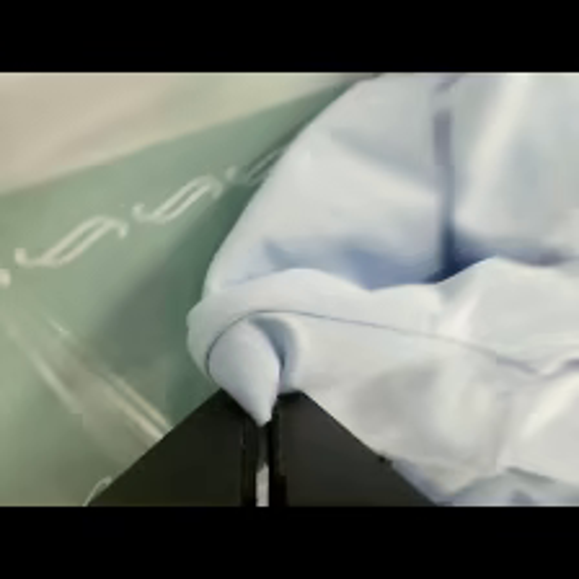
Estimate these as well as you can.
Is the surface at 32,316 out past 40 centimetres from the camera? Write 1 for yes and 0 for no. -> 0
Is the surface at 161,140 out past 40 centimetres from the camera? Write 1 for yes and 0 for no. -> 0
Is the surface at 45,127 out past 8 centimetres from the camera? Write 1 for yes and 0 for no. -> 1
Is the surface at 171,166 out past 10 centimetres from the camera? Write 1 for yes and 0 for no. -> 1
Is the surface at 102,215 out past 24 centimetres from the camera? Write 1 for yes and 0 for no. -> 0
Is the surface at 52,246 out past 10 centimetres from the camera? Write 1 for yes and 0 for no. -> 1
